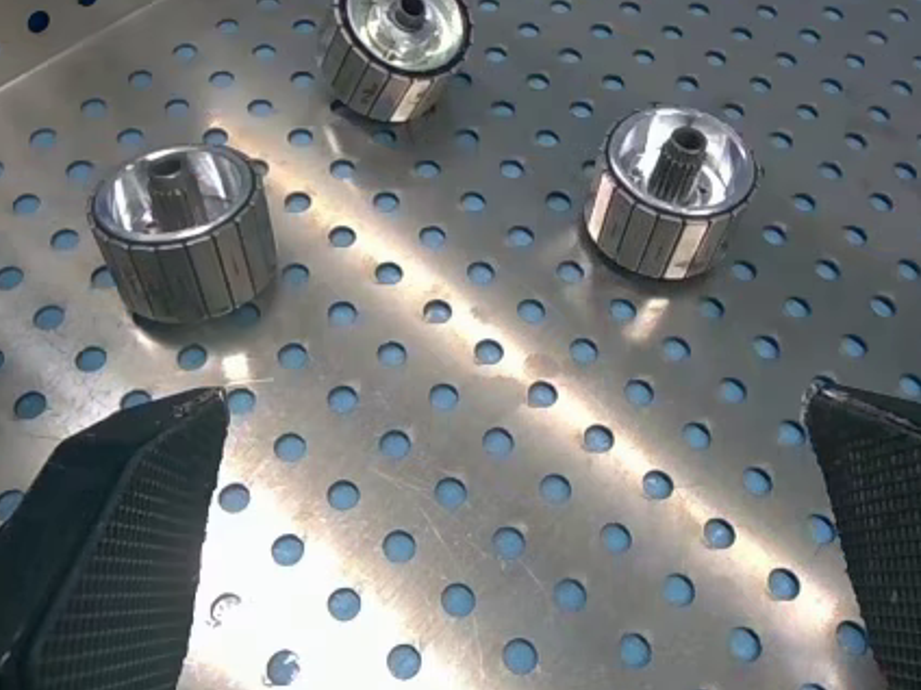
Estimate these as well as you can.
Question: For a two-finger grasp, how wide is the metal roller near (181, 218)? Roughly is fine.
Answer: 4 cm

